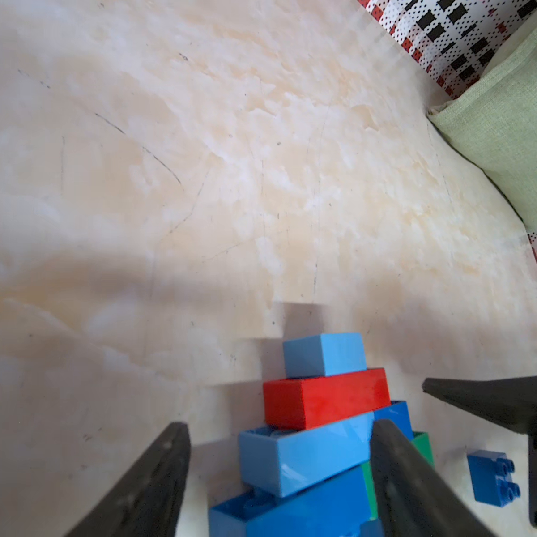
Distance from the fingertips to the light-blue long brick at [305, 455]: 0.041m.
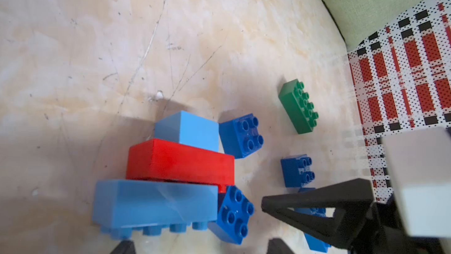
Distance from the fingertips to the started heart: 0.038m.
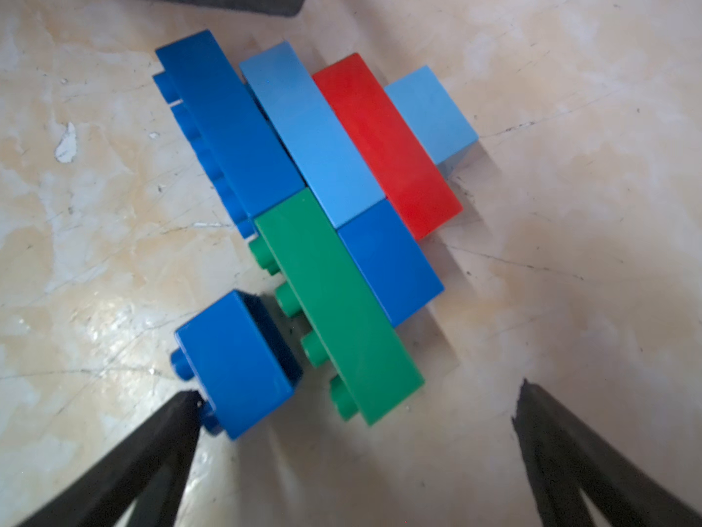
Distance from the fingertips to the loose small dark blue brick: 0.037m.
